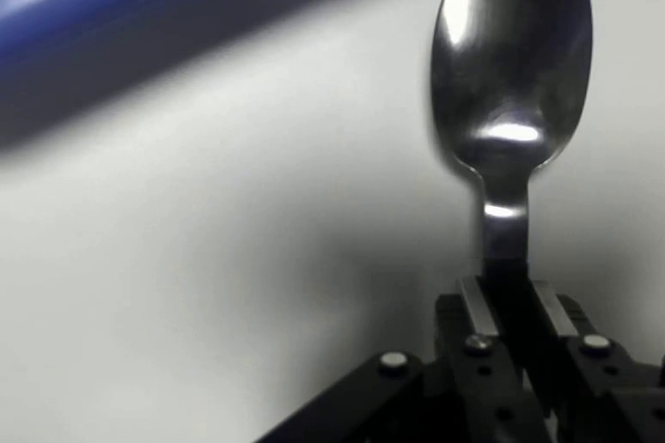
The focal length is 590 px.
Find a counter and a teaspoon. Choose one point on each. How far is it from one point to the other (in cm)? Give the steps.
Counter: at (149, 287), depth ≈ 16.1 cm
Teaspoon: at (513, 53), depth ≈ 15.5 cm
Offset across the image ≈ 11.6 cm
Depth offset = 16.1 - 15.5 = 0.6 cm
Straight-line distance = √(offset across the image² + depth offset²) = √(11.6² + 0.6²) = 11.6 cm
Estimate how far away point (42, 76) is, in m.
0.147
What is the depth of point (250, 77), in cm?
15.8
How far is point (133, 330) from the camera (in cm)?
16.2
